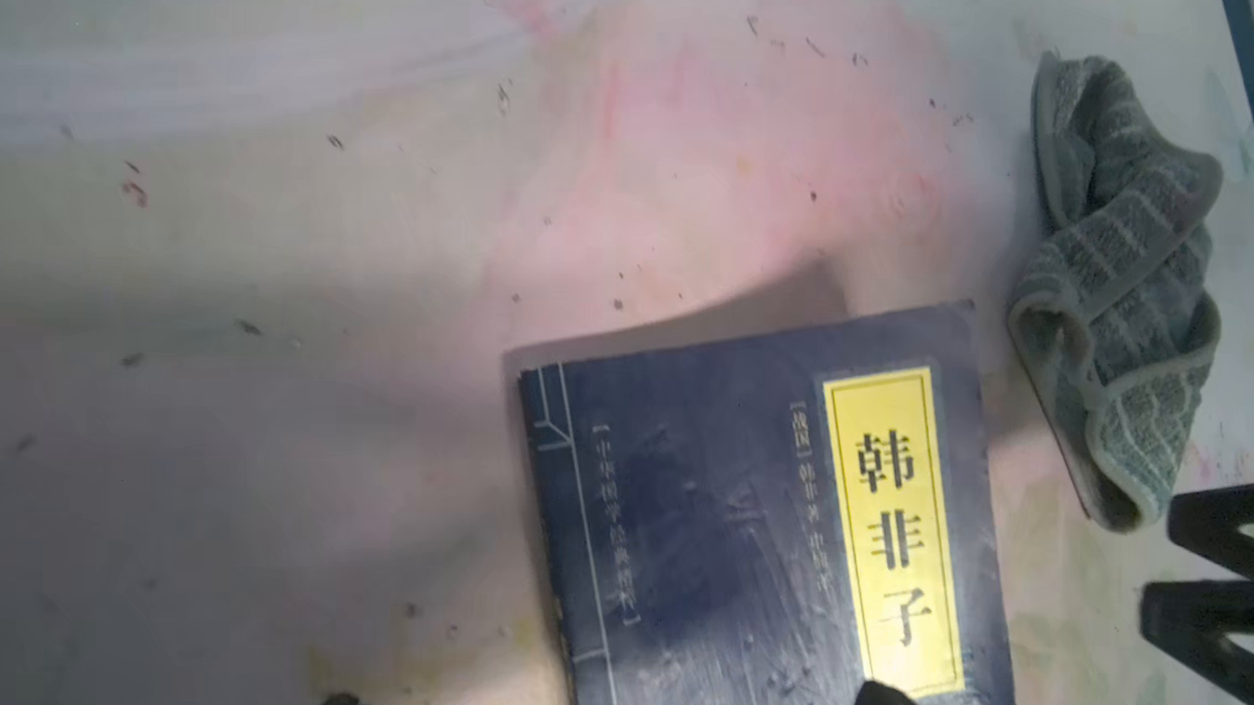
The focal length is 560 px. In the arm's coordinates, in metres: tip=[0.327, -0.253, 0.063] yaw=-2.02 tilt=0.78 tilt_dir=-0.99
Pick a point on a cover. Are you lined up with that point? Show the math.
Cover: pixel (738, 581)
Where the gripper would land if lowered straight down: (523, 633)
Offset right in the picture ≈ 0.050 m
Offset up in the picture ≈ 0.010 m
Picture right, in the arm's axes = (cos(yaw), sin(yaw)) = (cos(-2.02), sin(-2.02)) = (-0.434, -0.901)
Picture up, in the arm's axes = (-sin(yaw), cos(yaw)) = (0.901, -0.434)
Move = offset right * picture right + offset up * picture up = 0.050 * (-0.434, -0.901) + 0.010 * (0.901, -0.434) = (-0.013, -0.049) m
Goal = tip + move = (0.327, -0.253) + (-0.013, -0.049) = (0.314, -0.302) m
Distance to move = sqrt((-0.013)^2 + (-0.049)^2) = 0.051 m
Lined up (within 0.02 m)? 0.051 >= 0.02, so no
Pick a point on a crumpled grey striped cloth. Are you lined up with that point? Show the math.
Crumpled grey striped cloth: pixel (1121, 297)
Where the gripper would land if lowered straight down: (523, 633)
Offset right in the picture ≈ 0.259 m
Offset up in the picture ≈ 0.108 m
Picture right, in the arm's axes = (cos(yaw), sin(yaw)) = (cos(-2.02), sin(-2.02)) = (-0.434, -0.901)
Picture up, in the arm's axes = (-sin(yaw), cos(yaw)) = (0.901, -0.434)
Move = offset right * picture right + offset up * picture up = 0.259 * (-0.434, -0.901) + 0.108 * (0.901, -0.434) = (-0.015, -0.280) m
Goal = tip + move = (0.327, -0.253) + (-0.015, -0.280) = (0.312, -0.533) m
Distance to move = sqrt((-0.015)^2 + (-0.280)^2) = 0.280 m
Lined up (within 0.02 m)? 0.280 >= 0.02, so no
